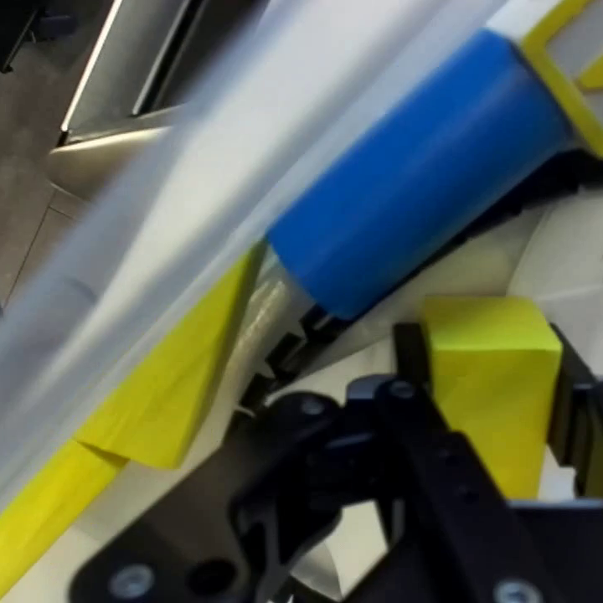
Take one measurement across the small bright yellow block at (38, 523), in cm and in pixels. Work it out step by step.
Actual span ≈ 1.5 cm
Edges: (13, 500), (56, 539)
Apparent span = √((56 - 13)² + (539 - 500)²) = 58 px
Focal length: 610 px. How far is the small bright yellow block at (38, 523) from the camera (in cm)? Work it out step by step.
Distance = focal length × actual span / apparent span = 610 × 1.5 / 58 = 15.8 cm
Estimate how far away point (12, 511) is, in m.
0.15
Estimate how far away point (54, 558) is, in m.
0.19
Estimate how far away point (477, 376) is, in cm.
14.4
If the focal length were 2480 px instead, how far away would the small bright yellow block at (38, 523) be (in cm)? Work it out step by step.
Distance = focal length × actual span / apparent span = 2480 × 1.5 / 58 = 64.1 cm
